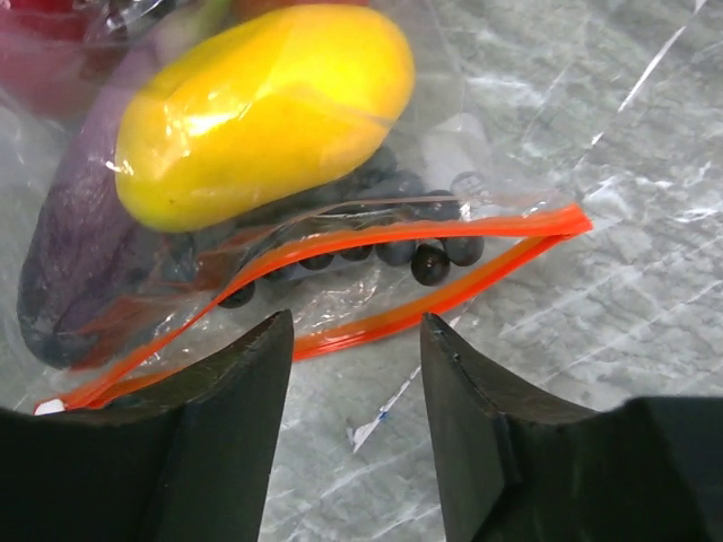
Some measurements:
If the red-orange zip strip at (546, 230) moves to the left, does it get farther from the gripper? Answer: No.
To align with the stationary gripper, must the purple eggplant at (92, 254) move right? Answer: Yes.
